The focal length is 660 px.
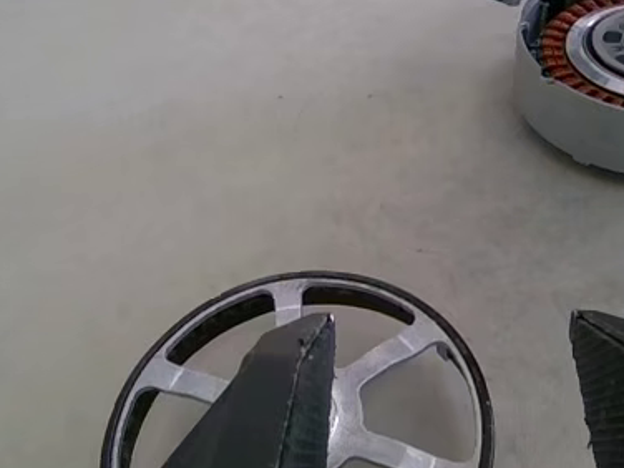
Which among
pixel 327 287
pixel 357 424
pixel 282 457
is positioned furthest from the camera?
pixel 327 287

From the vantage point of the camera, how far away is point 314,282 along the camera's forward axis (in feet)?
0.529

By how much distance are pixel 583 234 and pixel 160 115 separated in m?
0.161

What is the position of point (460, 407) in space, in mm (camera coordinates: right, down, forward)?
(38, 44, 161)

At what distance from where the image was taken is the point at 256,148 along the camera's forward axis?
239mm

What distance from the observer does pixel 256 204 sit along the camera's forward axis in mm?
221

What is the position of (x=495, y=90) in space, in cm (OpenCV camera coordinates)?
(6.9, -5.4, 24.3)

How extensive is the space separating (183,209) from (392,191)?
0.070 meters

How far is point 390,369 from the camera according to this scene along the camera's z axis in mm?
141

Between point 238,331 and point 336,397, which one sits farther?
point 238,331

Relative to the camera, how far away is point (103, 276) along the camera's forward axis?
21.0 cm

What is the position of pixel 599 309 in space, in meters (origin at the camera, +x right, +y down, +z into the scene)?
(0.080, 0.021, 0.173)

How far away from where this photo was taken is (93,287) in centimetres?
20.8

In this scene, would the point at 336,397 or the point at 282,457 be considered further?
the point at 336,397

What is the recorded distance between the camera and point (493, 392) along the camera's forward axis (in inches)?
6.36

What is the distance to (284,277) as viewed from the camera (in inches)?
6.40

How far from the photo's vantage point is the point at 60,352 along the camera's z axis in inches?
7.59

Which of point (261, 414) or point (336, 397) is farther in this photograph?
point (336, 397)

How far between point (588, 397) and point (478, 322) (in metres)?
0.075

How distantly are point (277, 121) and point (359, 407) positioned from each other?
0.139 m

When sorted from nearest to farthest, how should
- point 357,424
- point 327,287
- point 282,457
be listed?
1. point 282,457
2. point 357,424
3. point 327,287

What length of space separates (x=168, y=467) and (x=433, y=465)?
0.072m
